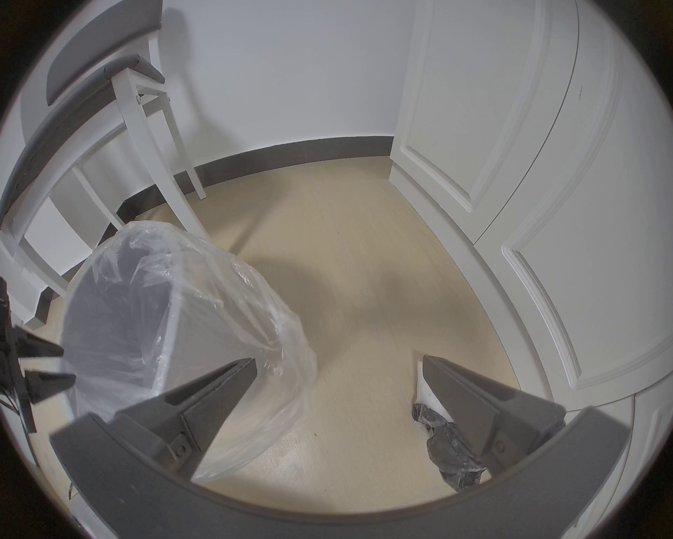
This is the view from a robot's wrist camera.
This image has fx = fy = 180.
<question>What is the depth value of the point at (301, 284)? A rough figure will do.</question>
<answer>The depth is 377 mm.</answer>
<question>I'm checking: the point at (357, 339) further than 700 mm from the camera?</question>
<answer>No.</answer>
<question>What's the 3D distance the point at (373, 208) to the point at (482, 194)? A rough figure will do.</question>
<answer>The distance is about 299 mm.</answer>
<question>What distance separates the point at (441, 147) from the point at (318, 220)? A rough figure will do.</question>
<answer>approx 356 mm</answer>
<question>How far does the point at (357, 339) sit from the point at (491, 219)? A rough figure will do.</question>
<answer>I get 340 mm.</answer>
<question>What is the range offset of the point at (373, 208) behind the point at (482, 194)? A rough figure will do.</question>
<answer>I'd say 244 mm.</answer>
